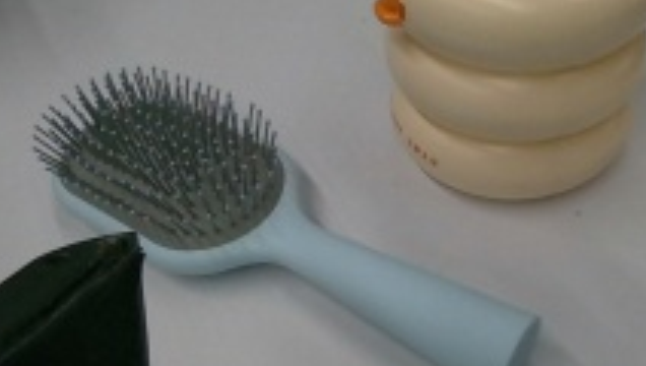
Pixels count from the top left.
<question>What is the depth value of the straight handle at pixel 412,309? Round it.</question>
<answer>Approx. 22 cm</answer>
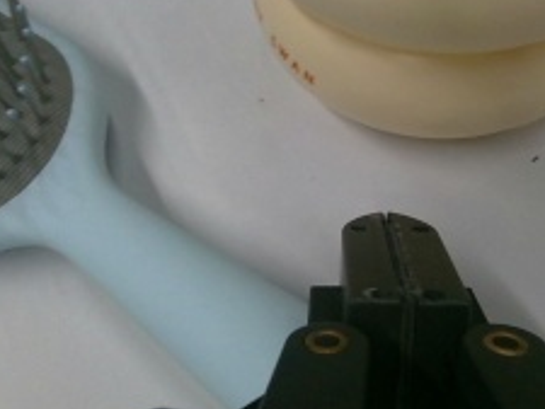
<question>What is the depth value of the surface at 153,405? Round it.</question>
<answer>Approx. 13 cm</answer>
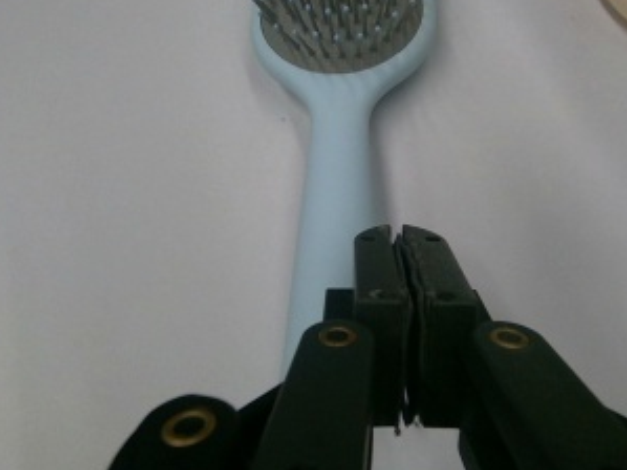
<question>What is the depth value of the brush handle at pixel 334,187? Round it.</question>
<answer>Approx. 15 cm</answer>
